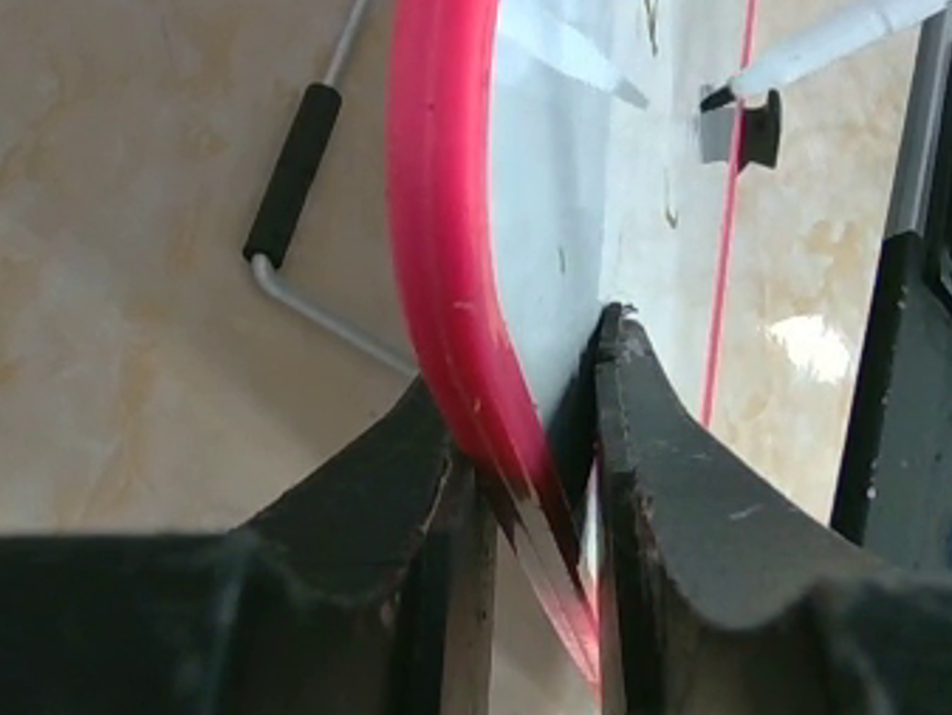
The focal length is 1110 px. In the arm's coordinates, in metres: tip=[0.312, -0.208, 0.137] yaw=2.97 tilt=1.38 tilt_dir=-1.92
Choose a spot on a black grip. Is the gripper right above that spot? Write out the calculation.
Black grip: at (303, 151)
Going straight down, the gripper lands at: (154, 481)
Offset right in the picture ≈ 0.024 m
Offset up in the picture ≈ 0.085 m
Picture right, in the arm's axes = (cos(yaw), sin(yaw)) = (cos(2.97), sin(2.97)) = (-0.985, 0.171)
Picture up, in the arm's axes = (-sin(yaw), cos(yaw)) = (-0.171, -0.985)
Move = offset right · picture right + offset up · picture up = 0.024 · (-0.985, 0.171) + 0.085 · (-0.171, -0.985) = (-0.038, -0.080) m
New position = tip + move = (0.312, -0.208) + (-0.038, -0.080) = (0.274, -0.288) m
Distance to move = √((-0.038)² + (-0.080)²) = 0.089 m
Lined up (within 0.02 m)? 0.089 ≥ 0.02, so no
